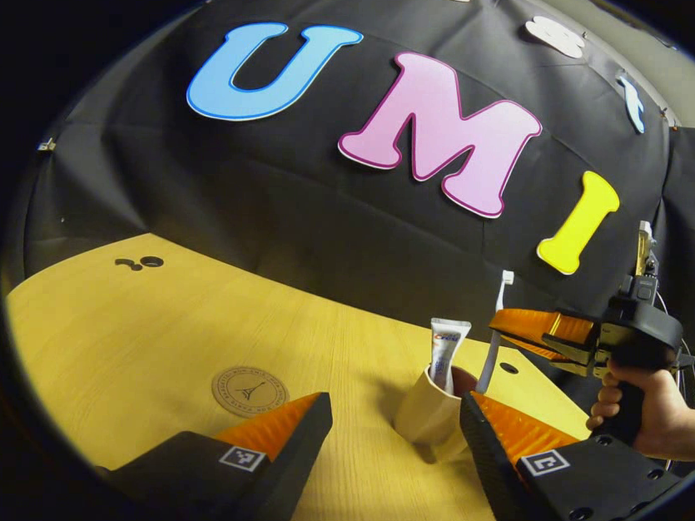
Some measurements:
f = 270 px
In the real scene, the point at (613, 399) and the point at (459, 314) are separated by 46.7 centimeters, point to point.
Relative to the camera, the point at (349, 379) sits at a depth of 35.0 centimeters.
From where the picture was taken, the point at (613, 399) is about 10.8 centimeters away.
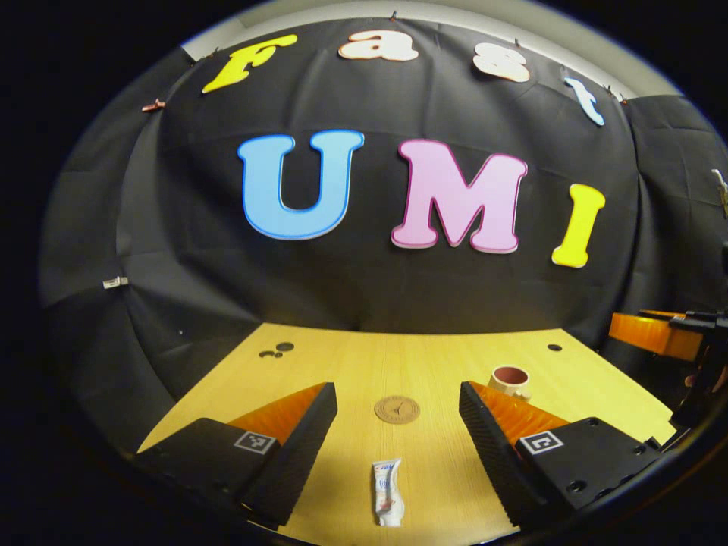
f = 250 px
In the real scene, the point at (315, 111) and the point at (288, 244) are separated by 42.0 centimeters, point to point.
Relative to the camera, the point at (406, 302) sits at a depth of 66.4 centimeters.
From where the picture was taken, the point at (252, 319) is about 72.6 centimeters away.
